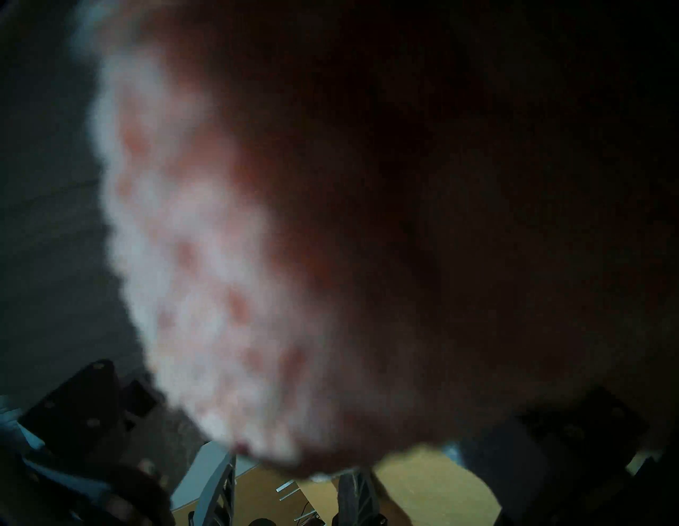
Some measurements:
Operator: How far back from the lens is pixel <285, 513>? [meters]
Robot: 1.068 meters
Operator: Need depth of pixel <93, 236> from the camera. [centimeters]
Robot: 74.8 centimeters
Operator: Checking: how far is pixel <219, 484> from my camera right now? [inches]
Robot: 5.0 inches
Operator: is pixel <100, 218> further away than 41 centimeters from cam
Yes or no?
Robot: yes
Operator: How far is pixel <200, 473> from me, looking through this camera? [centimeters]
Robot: 98.4 centimeters
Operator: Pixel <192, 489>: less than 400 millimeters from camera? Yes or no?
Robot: no
